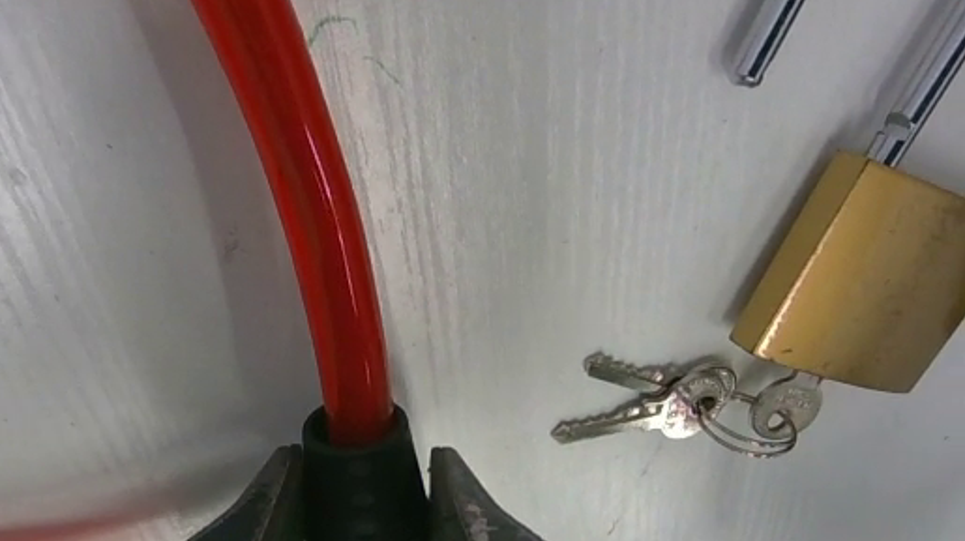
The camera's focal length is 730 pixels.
> Which gripper side, right or left, should face the lock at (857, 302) for a sideways push, as the camera sees it?
Right.
> Sweeping right in the camera image, does the gripper travel toward or away from the lock?
Toward.
